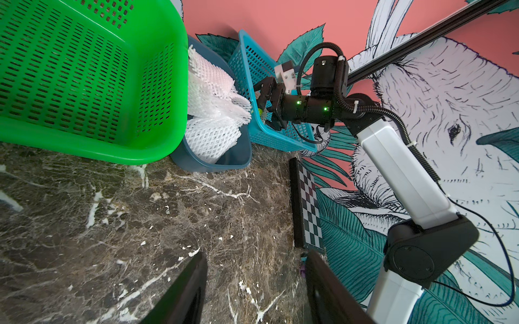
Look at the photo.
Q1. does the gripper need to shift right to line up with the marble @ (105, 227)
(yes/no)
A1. No

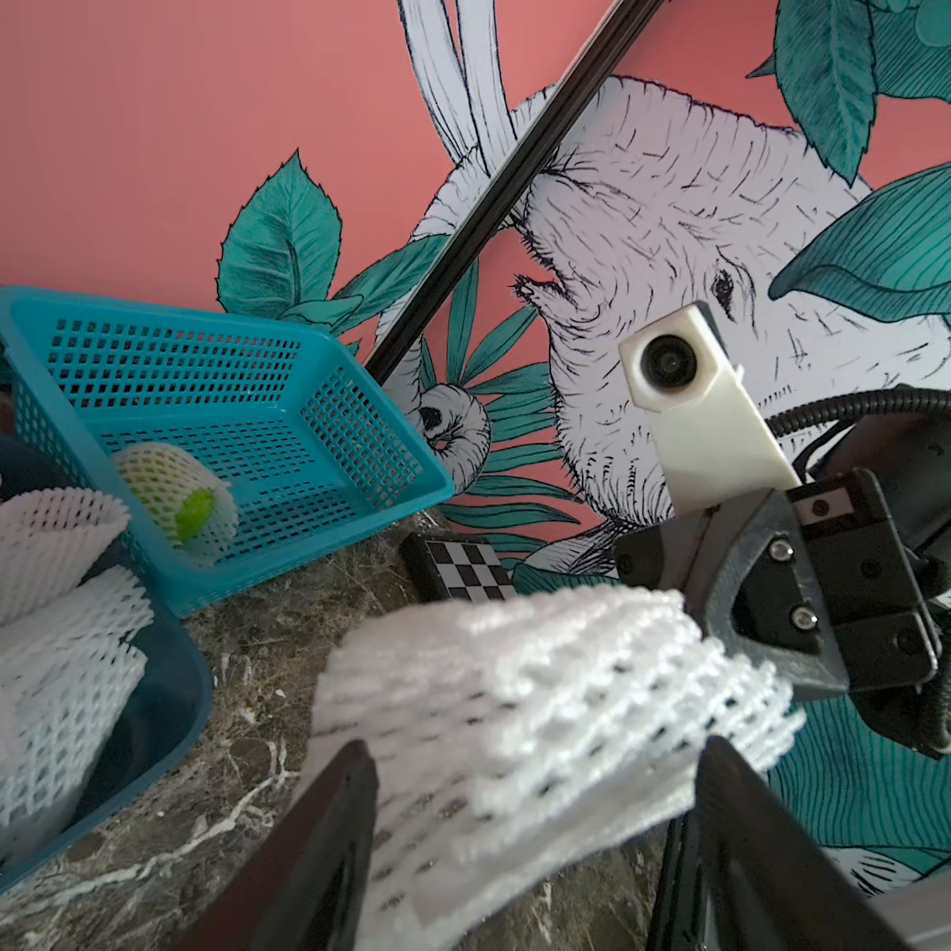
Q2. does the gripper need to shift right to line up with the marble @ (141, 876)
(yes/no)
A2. No

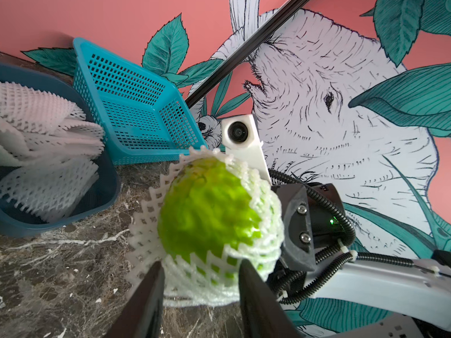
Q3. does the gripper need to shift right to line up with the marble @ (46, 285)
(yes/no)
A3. No

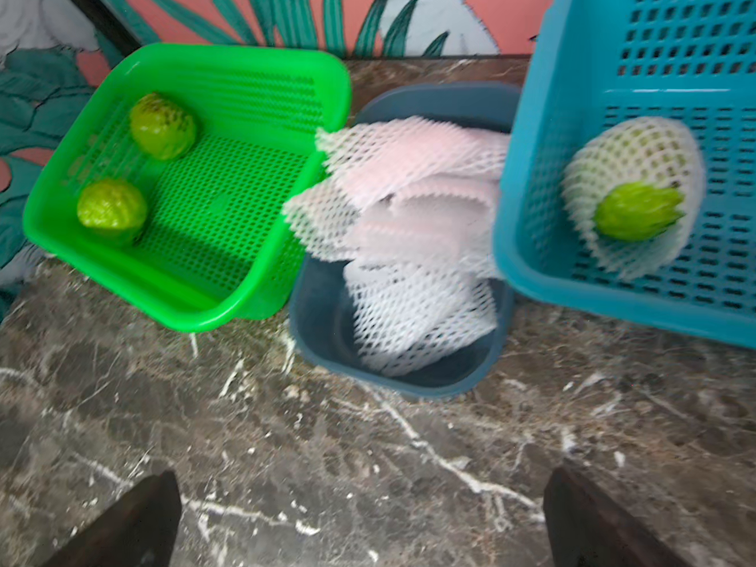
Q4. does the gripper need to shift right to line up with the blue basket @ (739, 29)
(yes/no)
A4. Yes

